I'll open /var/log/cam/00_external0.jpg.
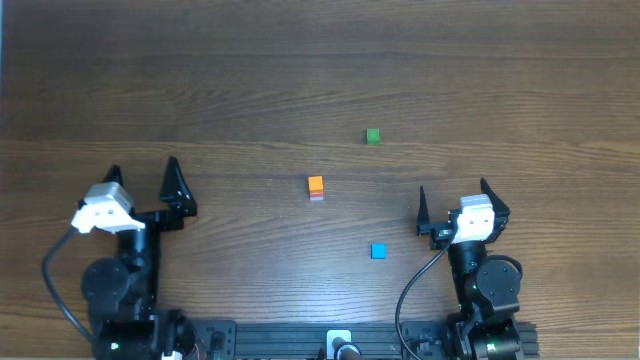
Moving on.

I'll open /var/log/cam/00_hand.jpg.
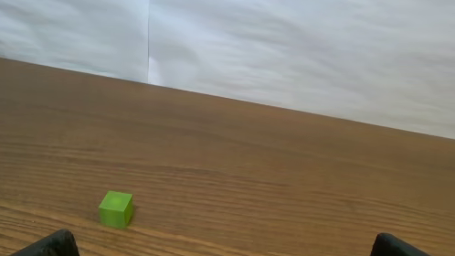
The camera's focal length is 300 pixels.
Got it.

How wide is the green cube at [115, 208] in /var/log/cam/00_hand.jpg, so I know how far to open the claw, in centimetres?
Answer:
3.6
